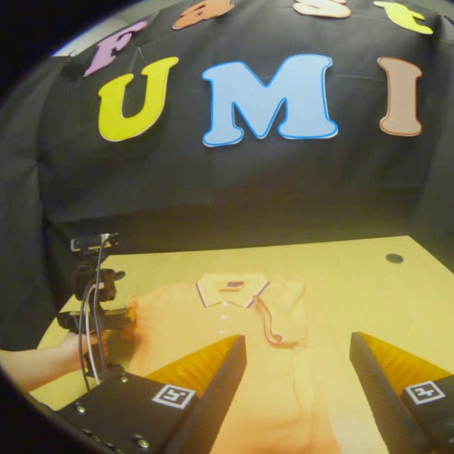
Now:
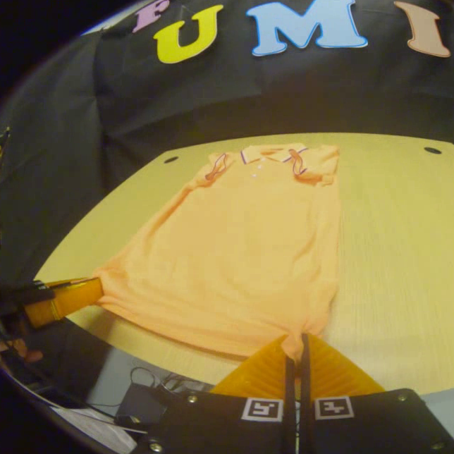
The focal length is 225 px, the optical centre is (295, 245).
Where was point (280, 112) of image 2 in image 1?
[232, 222]
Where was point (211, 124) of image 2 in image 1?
[156, 230]
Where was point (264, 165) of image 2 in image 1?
[227, 313]
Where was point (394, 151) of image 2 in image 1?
[360, 271]
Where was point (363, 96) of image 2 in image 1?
[324, 202]
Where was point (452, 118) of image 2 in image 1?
[414, 209]
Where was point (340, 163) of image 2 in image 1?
[310, 306]
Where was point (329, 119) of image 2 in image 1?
[286, 229]
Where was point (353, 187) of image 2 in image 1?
[333, 350]
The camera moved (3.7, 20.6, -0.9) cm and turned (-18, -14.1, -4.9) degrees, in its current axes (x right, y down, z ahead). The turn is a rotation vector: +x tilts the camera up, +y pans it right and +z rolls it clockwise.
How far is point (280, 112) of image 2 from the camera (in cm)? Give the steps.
Same point in image 1: (232, 222)
Lens distortion: too large to triangulate
Depth by eye: about 60.9 cm
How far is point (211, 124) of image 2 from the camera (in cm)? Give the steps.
Same point in image 1: (156, 230)
Lens distortion: too large to triangulate
Depth by eye: about 65.8 cm
